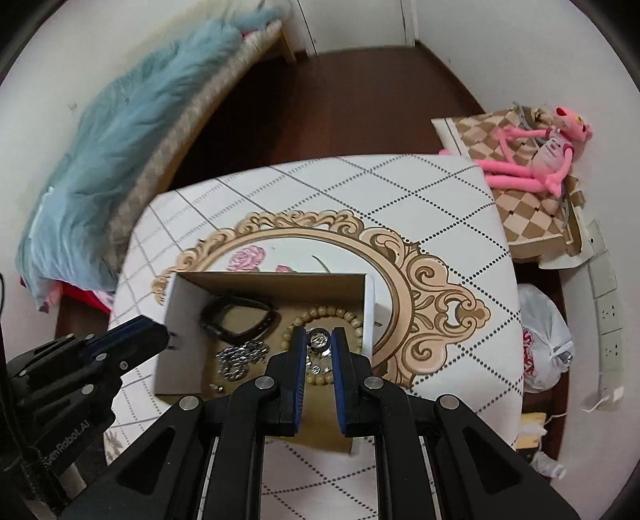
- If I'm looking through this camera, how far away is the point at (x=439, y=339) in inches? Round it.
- The camera is separated from the point at (x=439, y=339) by 8 inches.
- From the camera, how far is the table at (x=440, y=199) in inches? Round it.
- The table at (x=440, y=199) is at a depth of 10 inches.
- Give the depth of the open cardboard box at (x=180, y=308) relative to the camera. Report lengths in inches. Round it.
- Looking through the camera, the open cardboard box at (x=180, y=308) is about 8 inches away.
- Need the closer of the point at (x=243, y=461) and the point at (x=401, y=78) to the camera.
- Depth-wise, of the point at (x=243, y=461) and the point at (x=401, y=78), the nearer is the point at (x=243, y=461).
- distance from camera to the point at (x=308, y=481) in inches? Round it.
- In camera coordinates, the point at (x=308, y=481) has a depth of 7 inches.
